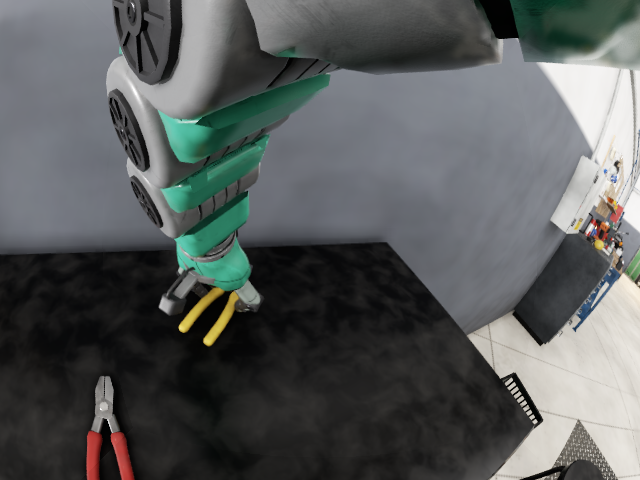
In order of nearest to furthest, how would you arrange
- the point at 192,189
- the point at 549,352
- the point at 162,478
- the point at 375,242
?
the point at 192,189
the point at 162,478
the point at 375,242
the point at 549,352

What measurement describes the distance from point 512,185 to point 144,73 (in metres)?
1.08

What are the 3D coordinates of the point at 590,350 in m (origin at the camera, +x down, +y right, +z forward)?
(1.289, 3.157, 1.934)

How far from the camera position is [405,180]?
60.4cm

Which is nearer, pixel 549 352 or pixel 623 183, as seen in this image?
pixel 549 352

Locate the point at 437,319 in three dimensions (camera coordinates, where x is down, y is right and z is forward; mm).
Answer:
(154, 227, 488)

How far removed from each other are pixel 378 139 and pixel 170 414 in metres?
0.56

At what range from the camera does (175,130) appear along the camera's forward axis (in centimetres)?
8.4

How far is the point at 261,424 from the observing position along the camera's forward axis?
0.26m

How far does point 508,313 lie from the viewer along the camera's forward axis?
2179 millimetres

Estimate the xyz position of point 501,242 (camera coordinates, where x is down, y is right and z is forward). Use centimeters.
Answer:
(1.1, 81.7, 106.3)

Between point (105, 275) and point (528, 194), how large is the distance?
1.38 meters

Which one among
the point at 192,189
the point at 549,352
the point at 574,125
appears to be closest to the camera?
the point at 192,189

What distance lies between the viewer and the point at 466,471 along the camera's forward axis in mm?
240

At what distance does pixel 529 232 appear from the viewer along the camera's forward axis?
46.52 inches

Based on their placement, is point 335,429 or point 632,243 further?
point 632,243

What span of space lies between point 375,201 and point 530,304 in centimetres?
238.0

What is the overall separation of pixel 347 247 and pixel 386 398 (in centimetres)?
35.1

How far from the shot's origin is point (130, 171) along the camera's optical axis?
0.521ft

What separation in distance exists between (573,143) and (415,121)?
112.8 centimetres

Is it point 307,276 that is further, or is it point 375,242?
point 375,242

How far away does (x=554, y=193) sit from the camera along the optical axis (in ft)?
3.53

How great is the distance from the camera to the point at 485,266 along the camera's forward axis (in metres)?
1.13
